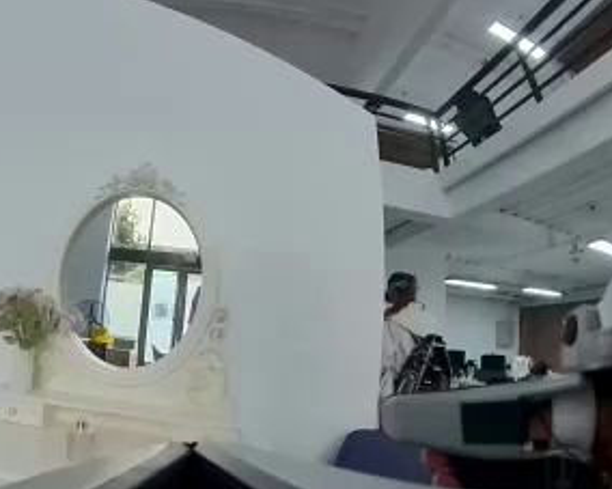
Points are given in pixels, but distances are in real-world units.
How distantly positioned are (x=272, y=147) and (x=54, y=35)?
1067 mm

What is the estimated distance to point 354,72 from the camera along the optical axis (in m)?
3.470

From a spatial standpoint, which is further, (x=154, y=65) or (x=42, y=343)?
(x=154, y=65)

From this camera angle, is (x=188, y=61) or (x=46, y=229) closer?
(x=46, y=229)

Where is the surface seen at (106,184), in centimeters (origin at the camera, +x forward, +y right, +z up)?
(88.7, -60.8, 20.8)

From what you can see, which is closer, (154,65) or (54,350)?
(54,350)

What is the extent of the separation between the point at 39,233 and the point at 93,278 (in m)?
0.246

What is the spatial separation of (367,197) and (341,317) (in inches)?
17.39

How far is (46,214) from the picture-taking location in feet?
2.678

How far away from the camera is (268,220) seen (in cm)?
105.7

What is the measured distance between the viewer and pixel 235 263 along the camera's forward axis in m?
0.984

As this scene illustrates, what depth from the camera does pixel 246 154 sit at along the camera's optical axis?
1.087 meters

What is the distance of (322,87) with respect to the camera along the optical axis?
1.284 meters

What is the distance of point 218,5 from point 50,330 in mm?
3477

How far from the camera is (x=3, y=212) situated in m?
0.764

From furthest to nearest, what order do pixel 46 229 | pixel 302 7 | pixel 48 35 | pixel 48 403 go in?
1. pixel 302 7
2. pixel 48 35
3. pixel 46 229
4. pixel 48 403

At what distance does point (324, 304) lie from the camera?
106.9 centimetres

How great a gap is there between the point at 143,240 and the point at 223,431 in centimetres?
62.0

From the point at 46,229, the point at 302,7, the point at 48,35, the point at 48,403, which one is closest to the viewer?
the point at 48,403

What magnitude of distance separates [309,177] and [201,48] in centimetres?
67.0

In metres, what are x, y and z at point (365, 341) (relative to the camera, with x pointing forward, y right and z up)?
(1.108, 0.206, -0.316)

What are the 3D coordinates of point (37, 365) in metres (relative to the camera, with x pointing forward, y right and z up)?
(0.692, -0.767, -0.362)

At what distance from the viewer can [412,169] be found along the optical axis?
3790 millimetres
